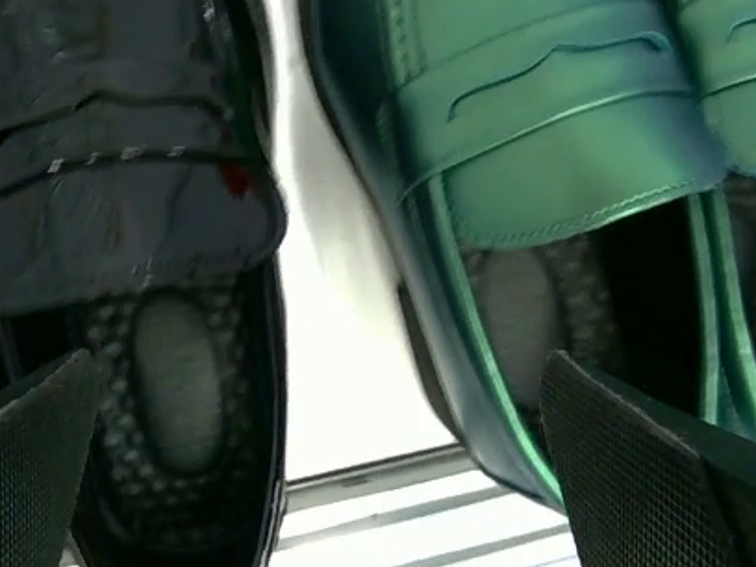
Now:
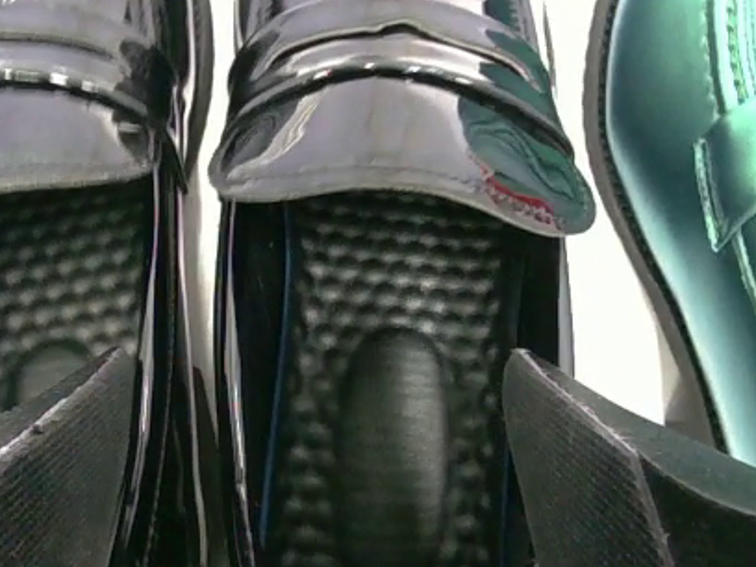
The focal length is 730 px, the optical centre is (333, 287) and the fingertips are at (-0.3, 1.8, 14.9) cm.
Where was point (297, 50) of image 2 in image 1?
[5, 135]
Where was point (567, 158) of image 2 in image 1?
[262, 178]
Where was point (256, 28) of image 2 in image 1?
out of view
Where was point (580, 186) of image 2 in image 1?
[275, 202]
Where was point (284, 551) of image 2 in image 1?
[111, 470]
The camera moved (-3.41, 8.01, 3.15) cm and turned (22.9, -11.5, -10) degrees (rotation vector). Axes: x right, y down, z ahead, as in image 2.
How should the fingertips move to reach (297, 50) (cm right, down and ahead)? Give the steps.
Match in image 1: (5, 135)
Lens distortion: small
Corrected for the turn = (5, 135) rotated by (-22.9, 11.5, 10) degrees = (176, 392)
Disparity in y = 392 − 50 = 342 px
Pixels from centre = 392 − 287 = 105 px
Depth = (focal length × move down − pixels from centre × move ahead) ÷ disparity = (730 × 8.01 − 105 × 3.15) ÷ 342 = (5847.3 − 330.75) ÷ 342 = 5516.55 ÷ 342 = 16.1 cm
Right of the camera = (x − centre x) × depth ÷ focal length = (297 − 333) × 16.1 ÷ 730 = -0.8 cm
Down from the camera = (y − centre y) × depth ÷ focal length = (50 − 287) × 16.1 ÷ 730 = -5.2 cm
From the fingertips = (right, down, depth) − fingertips = (-0.8, -5.2, 16.1) − (-0.3, 1.8, 14.9) = (-0.5, -7.0, 1.2) cm
Between the fingers? no
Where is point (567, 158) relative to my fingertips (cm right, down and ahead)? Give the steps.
Match in image 1: (262, 178)
Lens distortion: small
Corrected for the turn = (262, 178) rotated by (-22.9, 11.5, 10) degrees = (405, 476)
Disparity in y = 476 − 158 = 318 px
Pixels from centre = 476 − 287 = 189 px
Depth = (focal length × move down − pixels from centre × move ahead) ÷ disparity = (730 × 8.01 − 189 × 3.15) ÷ 318 = (5847.3 − 595.35) ÷ 318 = 5251.95 ÷ 318 = 16.5 cm
Right of the camera = (x − centre x) × depth ÷ focal length = (567 − 333) × 16.5 ÷ 730 = 5.3 cm
Down from the camera = (y − centre y) × depth ÷ focal length = (158 − 287) × 16.5 ÷ 730 = -2.9 cm
From the fingertips = (right, down, depth) − fingertips = (5.3, -2.9, 16.5) − (-0.3, 1.8, 14.9) = (5.6, -4.7, 1.6) cm
Between the fingers? no
